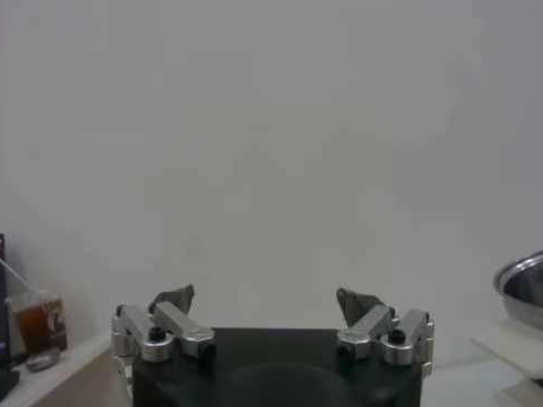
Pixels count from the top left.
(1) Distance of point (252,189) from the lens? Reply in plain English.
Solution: 67.5 cm.
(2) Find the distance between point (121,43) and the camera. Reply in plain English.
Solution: It's about 68.2 cm away.
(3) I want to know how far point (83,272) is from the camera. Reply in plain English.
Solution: 69.6 cm from the camera.
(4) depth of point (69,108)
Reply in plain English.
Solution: Point (69,108) sits about 69.1 cm away.
